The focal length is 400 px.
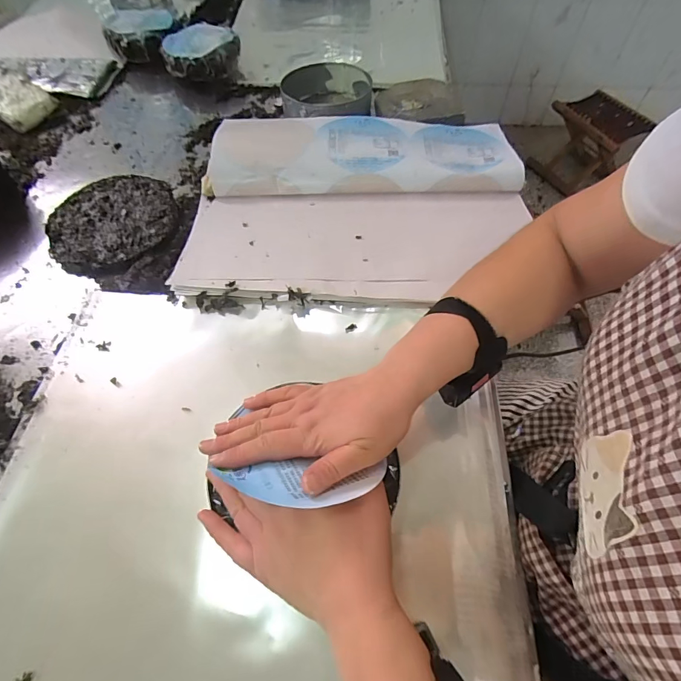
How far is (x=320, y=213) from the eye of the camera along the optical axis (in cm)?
61.5

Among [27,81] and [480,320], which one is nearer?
[480,320]

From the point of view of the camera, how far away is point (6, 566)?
14.74 inches

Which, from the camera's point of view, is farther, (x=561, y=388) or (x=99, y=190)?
(x=99, y=190)

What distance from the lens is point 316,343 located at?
513 millimetres

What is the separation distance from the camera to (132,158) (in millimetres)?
742

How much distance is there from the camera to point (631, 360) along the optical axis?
0.731 ft

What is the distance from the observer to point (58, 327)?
0.54m

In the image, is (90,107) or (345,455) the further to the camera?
(90,107)

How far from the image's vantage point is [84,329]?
521 millimetres

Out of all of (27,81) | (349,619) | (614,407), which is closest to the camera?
(614,407)

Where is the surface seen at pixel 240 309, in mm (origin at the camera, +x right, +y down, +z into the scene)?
(-135, -41, 534)

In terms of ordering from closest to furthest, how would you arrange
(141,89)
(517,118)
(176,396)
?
1. (176,396)
2. (141,89)
3. (517,118)

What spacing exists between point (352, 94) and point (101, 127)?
524 millimetres

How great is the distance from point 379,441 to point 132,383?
328 mm

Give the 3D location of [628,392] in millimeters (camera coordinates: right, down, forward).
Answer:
(162, 29, 223)

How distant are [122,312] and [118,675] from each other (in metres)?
0.39

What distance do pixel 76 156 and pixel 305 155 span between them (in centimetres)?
46.3

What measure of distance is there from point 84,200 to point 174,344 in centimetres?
34.5

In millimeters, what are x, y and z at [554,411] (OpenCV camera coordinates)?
(232, 77, 431)

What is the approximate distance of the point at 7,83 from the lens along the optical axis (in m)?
0.81

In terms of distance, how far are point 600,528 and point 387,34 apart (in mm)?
1354

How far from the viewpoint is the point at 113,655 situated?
347mm
